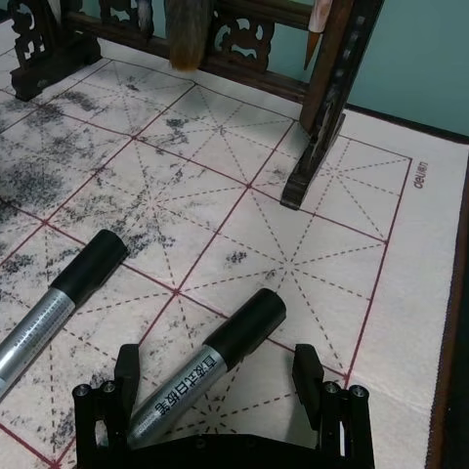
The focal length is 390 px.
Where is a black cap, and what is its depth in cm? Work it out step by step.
Position in the image: (241, 334)
Endpoints: (219, 354), (280, 298)
Size in pixels = sqrt((280 - 219)**2 + (354 - 298)**2) = 83 px
True size ~ 4.3 cm
Distance = focal length * true size / size in pixels = 390 * 4.3 / 83 = 20.2 cm
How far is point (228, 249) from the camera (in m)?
0.24
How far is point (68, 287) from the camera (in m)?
0.20
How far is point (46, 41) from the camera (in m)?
0.33
